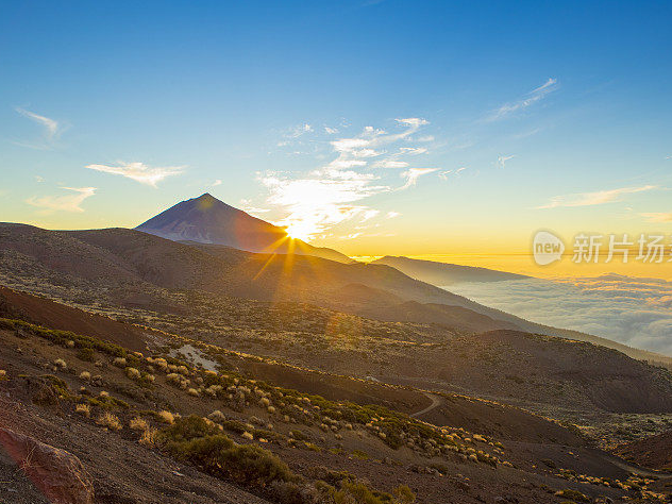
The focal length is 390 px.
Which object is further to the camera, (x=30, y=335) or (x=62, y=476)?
(x=30, y=335)

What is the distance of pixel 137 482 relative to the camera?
775cm

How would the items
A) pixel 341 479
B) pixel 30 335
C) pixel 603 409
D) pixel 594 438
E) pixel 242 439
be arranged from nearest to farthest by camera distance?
pixel 341 479 < pixel 242 439 < pixel 30 335 < pixel 594 438 < pixel 603 409

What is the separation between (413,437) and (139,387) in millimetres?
15964

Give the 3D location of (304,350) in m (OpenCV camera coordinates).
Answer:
(-4.38, 14.01, 55.42)

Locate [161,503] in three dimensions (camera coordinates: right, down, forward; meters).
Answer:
(-3.11, 4.50, 7.07)

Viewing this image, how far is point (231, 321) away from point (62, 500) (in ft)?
209

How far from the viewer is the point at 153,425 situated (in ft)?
40.2

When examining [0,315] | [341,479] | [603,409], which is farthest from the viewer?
[603,409]

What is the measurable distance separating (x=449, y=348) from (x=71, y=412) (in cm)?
6425

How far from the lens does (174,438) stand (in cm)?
1119

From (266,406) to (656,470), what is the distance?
1333 inches

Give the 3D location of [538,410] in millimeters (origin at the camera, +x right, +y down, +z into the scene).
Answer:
(26011, 20488, 49770)

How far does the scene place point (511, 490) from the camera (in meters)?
19.3

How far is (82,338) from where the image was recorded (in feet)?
67.6

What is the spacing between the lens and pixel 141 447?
1024 centimetres

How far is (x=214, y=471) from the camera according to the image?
33.2 ft

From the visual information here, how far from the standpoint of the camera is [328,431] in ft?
66.0

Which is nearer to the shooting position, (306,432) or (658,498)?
(306,432)

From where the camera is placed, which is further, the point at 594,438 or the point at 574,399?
the point at 574,399

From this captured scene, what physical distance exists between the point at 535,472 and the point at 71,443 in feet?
91.4

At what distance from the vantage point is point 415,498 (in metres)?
13.2

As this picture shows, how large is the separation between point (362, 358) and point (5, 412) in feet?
169
